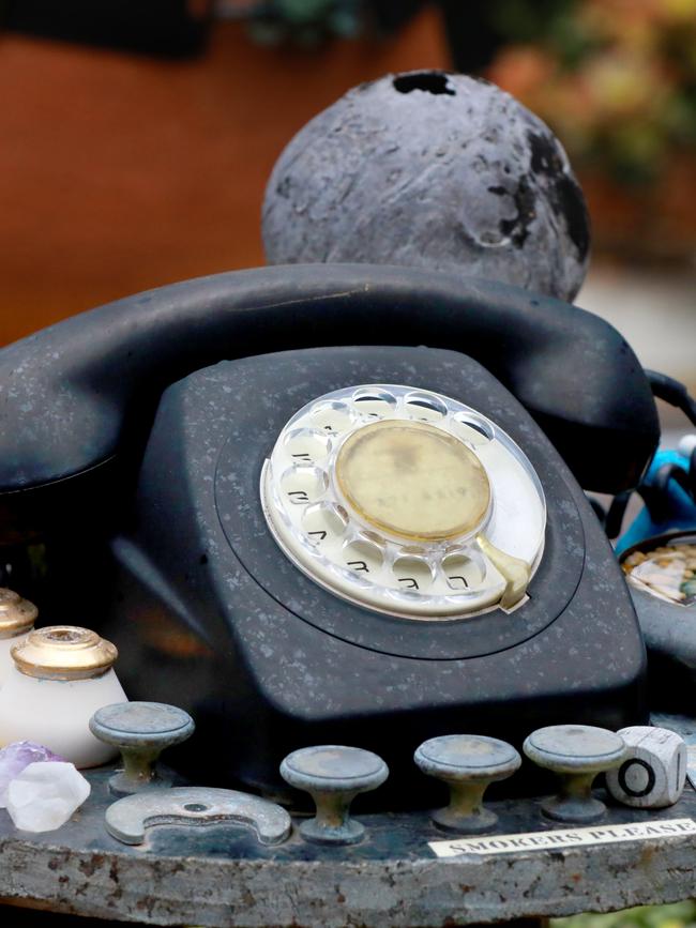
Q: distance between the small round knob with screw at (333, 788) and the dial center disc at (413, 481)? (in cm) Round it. 11 cm.
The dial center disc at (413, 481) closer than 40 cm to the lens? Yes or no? No.
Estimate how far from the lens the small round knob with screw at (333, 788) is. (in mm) 479 mm.
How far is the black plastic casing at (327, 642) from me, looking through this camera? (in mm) 520 mm.
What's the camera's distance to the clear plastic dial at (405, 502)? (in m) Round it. 0.55 m.
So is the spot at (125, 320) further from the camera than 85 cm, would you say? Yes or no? No.
